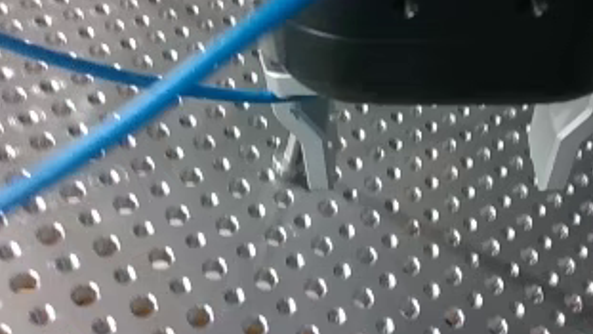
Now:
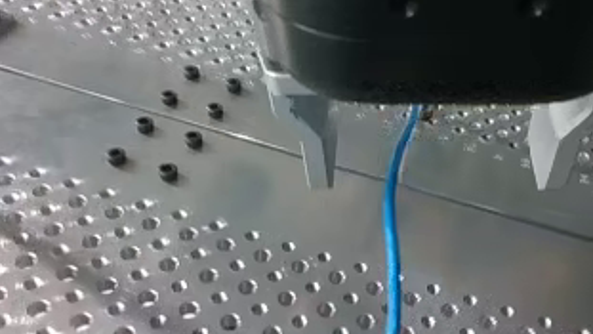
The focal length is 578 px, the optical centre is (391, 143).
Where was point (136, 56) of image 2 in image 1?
out of view
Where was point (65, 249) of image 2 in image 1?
out of view
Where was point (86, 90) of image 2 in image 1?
out of view
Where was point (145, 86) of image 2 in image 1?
out of view
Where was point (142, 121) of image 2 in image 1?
out of view
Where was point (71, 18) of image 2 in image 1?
out of view
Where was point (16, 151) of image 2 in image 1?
out of view
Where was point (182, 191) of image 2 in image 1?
out of view
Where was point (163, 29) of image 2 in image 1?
out of view
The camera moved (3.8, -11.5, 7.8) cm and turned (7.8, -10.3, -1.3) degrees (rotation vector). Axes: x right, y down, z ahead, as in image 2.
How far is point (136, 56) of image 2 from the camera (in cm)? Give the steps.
Match in image 1: out of view, so can't triangulate
Estimated depth ≈ 40.5 cm
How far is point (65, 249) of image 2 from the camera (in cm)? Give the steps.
Match in image 1: out of view, so can't triangulate
Estimated depth ≈ 28.3 cm
